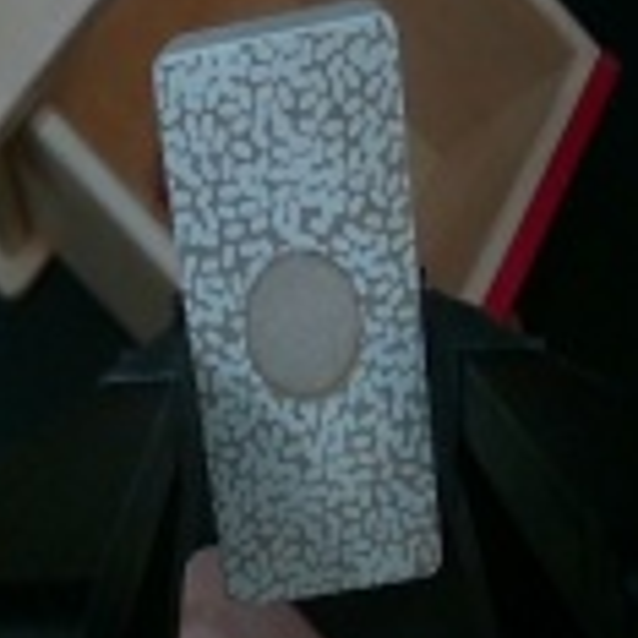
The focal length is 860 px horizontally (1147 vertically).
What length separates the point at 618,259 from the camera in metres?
0.336

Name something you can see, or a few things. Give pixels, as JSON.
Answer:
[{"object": "single rice", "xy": [302, 308]}]

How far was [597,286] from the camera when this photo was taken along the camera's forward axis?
0.333 m

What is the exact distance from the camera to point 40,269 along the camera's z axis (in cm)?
27.8

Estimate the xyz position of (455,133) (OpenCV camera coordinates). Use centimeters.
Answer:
(4.8, -5.0, 30.3)

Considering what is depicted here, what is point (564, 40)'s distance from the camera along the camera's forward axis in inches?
9.42

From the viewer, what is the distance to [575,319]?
32.9 centimetres

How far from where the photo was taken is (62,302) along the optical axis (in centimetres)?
28.3

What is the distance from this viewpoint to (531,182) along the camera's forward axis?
232 mm

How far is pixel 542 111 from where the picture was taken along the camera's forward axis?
243 millimetres

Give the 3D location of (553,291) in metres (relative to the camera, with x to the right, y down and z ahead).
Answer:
(0.088, -0.008, 0.329)
